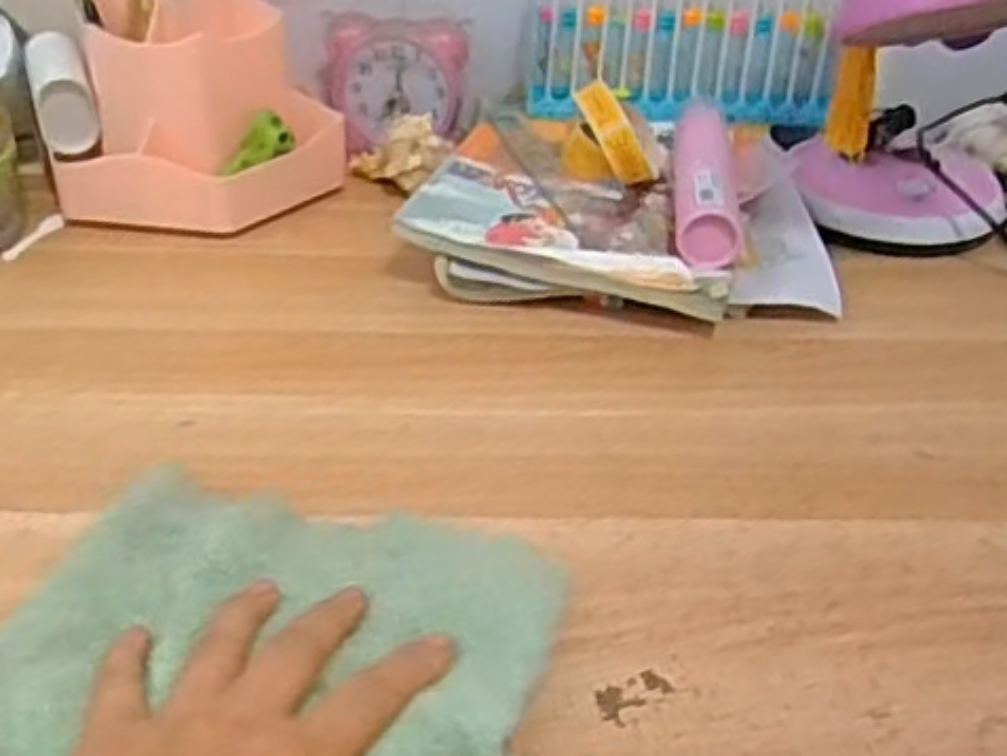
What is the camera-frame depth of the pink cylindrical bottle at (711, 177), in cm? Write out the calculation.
Edges: (694, 103), (712, 273)
Actual size across the line of sight ≈ 9.9 cm
Size in the image = √((712 − 694)² + (273 − 103)²) = 171 px
Focal length ≈ 1180 px
Distance from the camera = focal length × actual size / size in the image = 1180 × 9.9 / 171 = 68.3 cm
